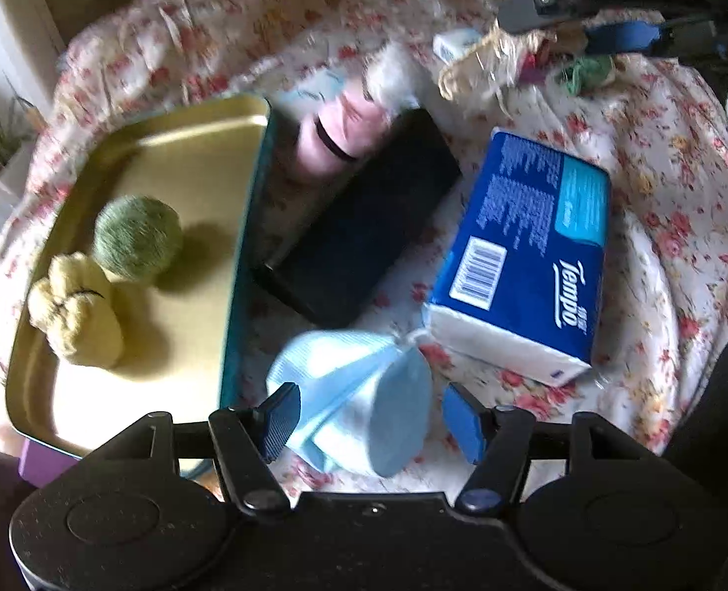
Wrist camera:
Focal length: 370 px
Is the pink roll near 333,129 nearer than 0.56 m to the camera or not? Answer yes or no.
yes
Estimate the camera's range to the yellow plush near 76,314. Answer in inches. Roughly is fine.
I'd estimate 7 in.
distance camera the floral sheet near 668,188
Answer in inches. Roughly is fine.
About 10 in from the camera.
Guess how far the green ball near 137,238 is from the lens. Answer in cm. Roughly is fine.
Roughly 20 cm.
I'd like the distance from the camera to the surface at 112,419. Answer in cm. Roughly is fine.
About 20 cm.
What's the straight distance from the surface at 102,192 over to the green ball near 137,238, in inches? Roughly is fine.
My estimate is 6 in.
